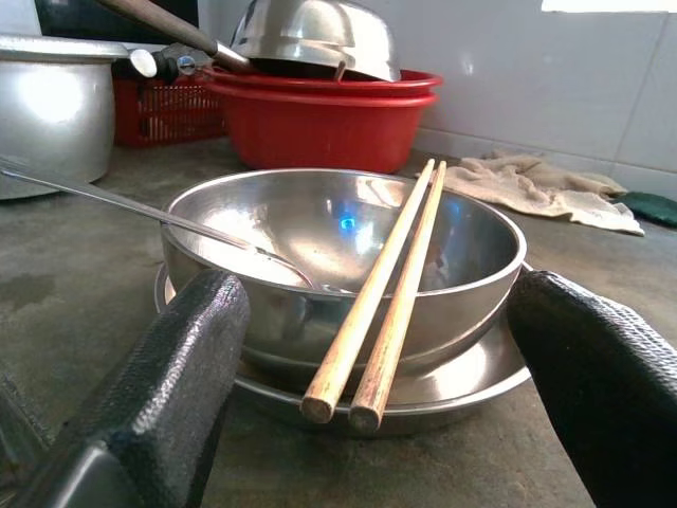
Operator: What's the depth to the steel bowl at (349, 243)?
A) 9.1 inches
B) 19.3 inches
C) 4.3 inches
D) 41.1 inches
Robot: A
Operator: Determine the distance from the surface at (62, 361) to the steel bowl at (349, 243).
A) 5.7 inches
B) 9.4 inches
Robot: A
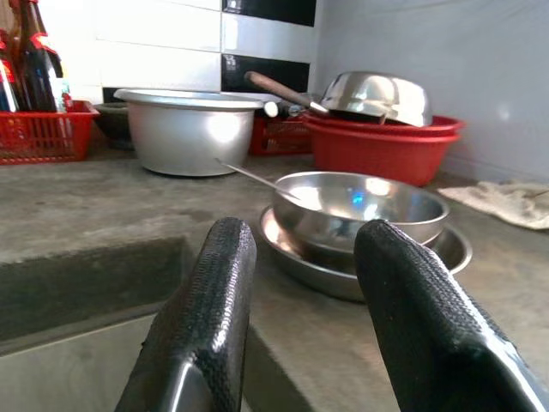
Operator: What's the depth to the bowl at (360, 207)?
A) 9.1 inches
B) 13.0 inches
Robot: B
Operator: Determine the distance from the surface at (148, 108) to the bowl at (360, 207).
A) 13.3 inches
B) 27.5 inches
Robot: A
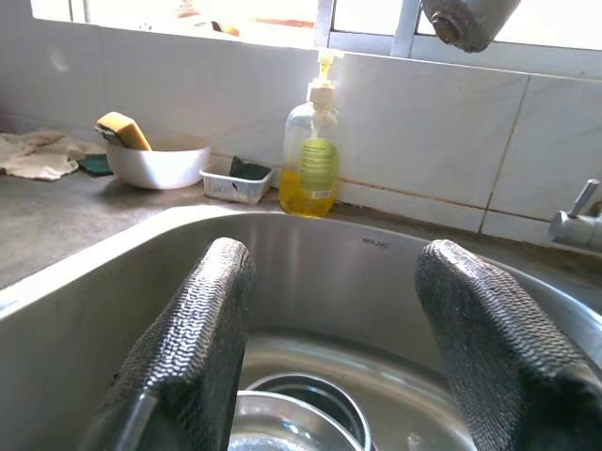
Operator: What's the depth to the soap bottle at (309, 159)?
A) 25.5 inches
B) 37.6 inches
C) 17.3 inches
D) 55.5 inches
Robot: C
Operator: Determine the distance from the surface at (182, 63) to the surface at (264, 411).
A) 9.4 inches
B) 4.9 inches
C) 34.3 inches
D) 18.0 inches
Robot: D
